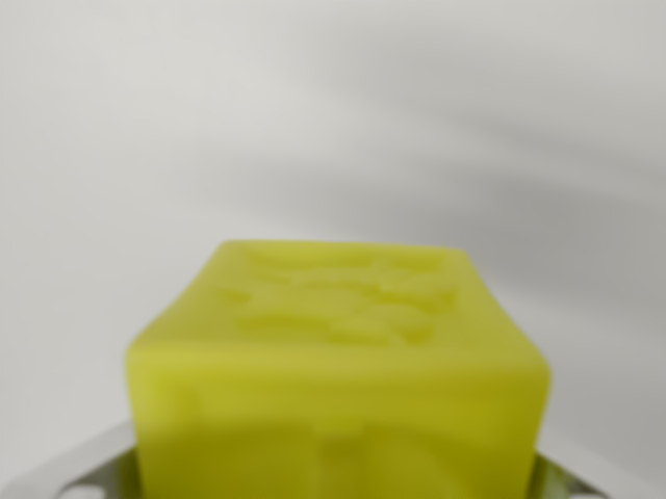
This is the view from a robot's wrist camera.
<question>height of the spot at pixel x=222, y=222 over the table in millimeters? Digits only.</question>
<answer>0</answer>
